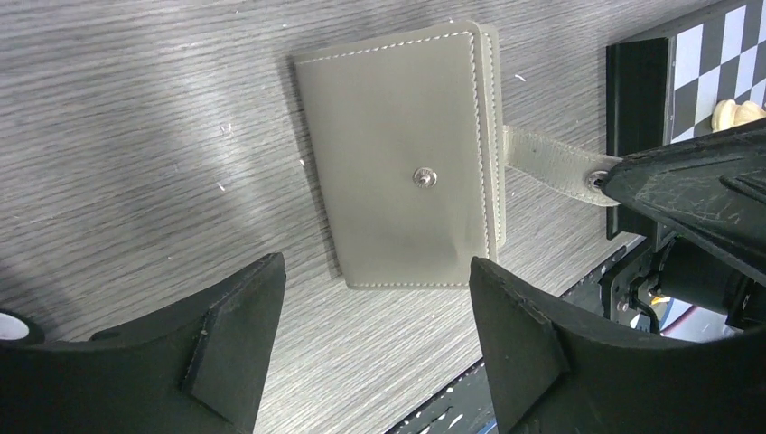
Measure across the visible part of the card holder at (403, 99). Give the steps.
Actual size ~ 9.2 cm
Edges: (319, 183), (528, 138)
Size in pixels = sqrt((528 - 319)**2 + (183 - 138)**2) = 214 px
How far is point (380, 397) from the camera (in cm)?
22.7
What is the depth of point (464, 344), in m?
0.260
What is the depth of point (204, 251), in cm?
15.4
